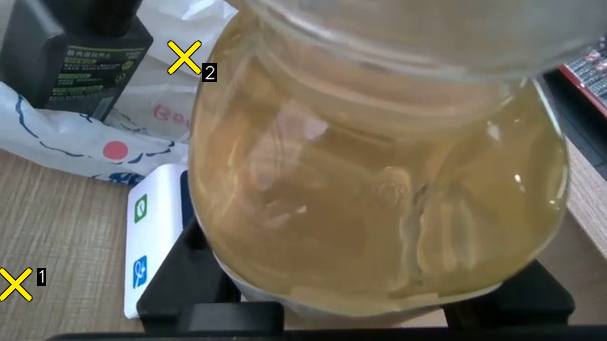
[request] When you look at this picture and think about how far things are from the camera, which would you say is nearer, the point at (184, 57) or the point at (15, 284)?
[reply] point at (15, 284)
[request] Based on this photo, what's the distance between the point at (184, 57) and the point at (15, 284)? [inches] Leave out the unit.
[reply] 10
